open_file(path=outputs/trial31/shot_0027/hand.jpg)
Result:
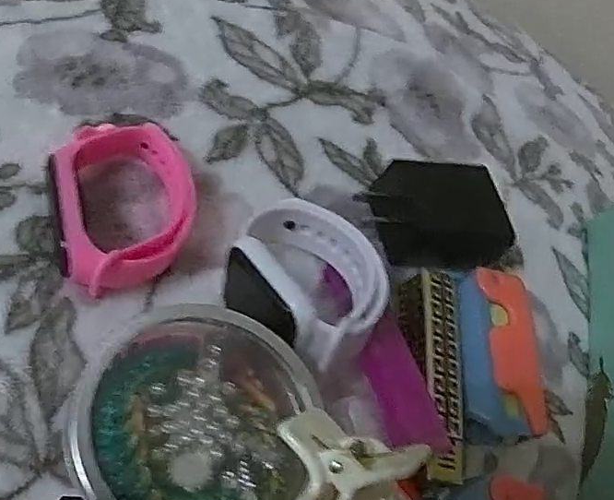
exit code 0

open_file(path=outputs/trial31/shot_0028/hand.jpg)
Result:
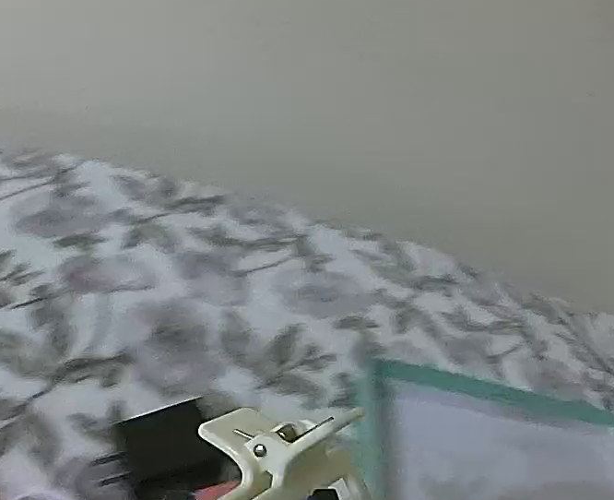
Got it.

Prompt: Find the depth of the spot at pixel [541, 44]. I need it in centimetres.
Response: 44.4 centimeters

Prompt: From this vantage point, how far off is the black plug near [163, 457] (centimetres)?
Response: 25.5 centimeters

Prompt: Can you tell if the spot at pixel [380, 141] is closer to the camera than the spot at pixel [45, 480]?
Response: nope

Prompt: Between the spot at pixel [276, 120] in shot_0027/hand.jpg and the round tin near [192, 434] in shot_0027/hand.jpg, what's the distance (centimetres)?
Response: 15.1 centimeters

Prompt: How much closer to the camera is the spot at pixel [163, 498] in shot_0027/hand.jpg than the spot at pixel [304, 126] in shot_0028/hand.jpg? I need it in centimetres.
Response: 36.5 centimeters

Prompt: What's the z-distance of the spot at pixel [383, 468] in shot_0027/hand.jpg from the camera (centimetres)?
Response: 12.4 centimeters

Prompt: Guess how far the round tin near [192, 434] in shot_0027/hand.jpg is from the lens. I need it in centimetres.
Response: 13.8 centimeters

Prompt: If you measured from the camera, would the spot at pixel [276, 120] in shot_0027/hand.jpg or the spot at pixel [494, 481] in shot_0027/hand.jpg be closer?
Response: the spot at pixel [494, 481] in shot_0027/hand.jpg

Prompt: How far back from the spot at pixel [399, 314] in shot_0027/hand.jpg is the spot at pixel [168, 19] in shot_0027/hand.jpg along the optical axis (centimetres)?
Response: 3.6 centimeters

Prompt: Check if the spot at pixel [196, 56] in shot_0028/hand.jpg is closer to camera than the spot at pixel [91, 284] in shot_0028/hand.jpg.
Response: nope

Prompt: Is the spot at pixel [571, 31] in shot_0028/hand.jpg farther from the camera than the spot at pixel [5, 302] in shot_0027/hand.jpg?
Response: yep

